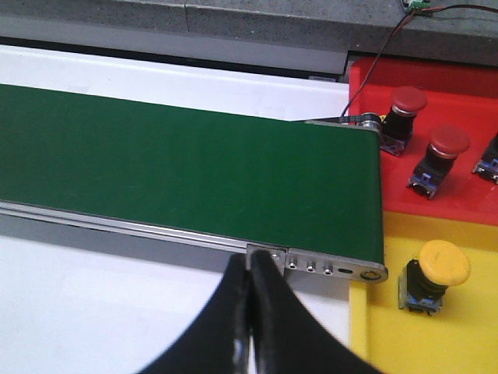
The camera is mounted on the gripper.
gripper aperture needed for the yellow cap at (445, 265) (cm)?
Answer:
Roughly 3.7 cm.
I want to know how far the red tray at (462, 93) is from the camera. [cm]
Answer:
Roughly 52.5 cm.
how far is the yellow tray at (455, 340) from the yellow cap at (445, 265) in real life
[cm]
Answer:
Roughly 8.4 cm.
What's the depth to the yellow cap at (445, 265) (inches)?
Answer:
Roughly 11.5 in.
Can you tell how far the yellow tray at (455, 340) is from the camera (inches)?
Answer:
Roughly 12.8 in.
